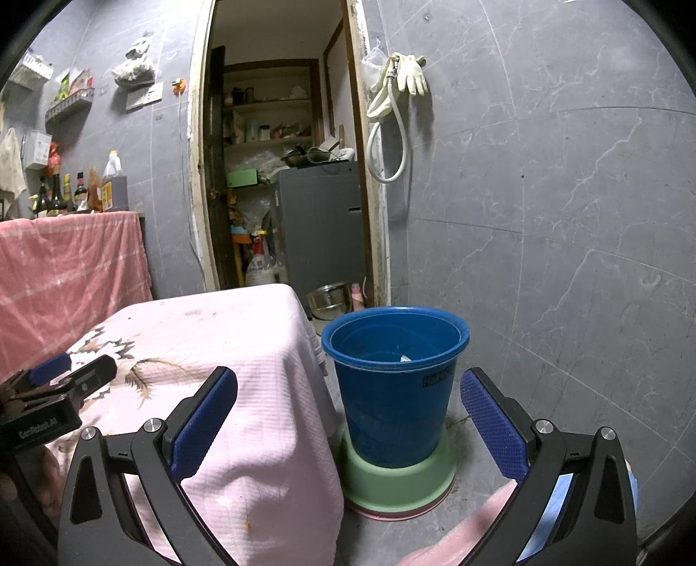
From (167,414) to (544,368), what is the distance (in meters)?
0.756

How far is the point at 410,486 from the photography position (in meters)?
0.438

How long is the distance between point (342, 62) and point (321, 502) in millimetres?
2252

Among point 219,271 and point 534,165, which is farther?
point 219,271

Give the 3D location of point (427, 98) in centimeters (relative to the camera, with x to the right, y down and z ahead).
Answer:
(29.6, -69.3, 75.1)

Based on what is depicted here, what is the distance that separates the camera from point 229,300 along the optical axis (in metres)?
0.500

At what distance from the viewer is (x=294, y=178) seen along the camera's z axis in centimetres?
128.3

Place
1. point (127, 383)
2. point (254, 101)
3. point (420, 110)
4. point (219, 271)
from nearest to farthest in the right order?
point (127, 383) → point (420, 110) → point (219, 271) → point (254, 101)

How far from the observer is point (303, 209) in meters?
1.345

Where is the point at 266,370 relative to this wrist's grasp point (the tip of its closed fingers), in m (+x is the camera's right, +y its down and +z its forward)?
(-0.088, 0.052, 0.148)

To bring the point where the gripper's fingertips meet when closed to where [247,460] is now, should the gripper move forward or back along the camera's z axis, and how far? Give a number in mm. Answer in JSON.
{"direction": "forward", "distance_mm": 64}

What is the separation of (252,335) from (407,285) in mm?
954

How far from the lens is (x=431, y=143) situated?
81.6 cm

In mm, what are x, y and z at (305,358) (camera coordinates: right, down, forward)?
(-54, 93, 350)

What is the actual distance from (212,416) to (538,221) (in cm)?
68.4

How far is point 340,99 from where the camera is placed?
5.363 feet

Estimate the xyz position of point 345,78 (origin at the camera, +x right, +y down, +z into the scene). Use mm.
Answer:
(1, -1486, 1444)

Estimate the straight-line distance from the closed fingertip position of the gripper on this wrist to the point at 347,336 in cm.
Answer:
44.1

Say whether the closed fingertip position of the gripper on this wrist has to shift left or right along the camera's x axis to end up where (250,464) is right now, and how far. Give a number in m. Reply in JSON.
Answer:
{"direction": "left", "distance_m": 0.087}

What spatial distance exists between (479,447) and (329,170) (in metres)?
1.402

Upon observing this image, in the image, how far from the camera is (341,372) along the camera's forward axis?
16.79 inches

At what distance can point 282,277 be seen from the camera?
1731 millimetres

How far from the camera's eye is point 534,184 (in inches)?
18.83

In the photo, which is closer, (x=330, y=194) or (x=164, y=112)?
(x=164, y=112)

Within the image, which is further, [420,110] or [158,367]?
[420,110]

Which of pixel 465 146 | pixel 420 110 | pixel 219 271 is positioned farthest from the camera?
pixel 219 271

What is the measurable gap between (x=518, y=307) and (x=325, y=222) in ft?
3.498
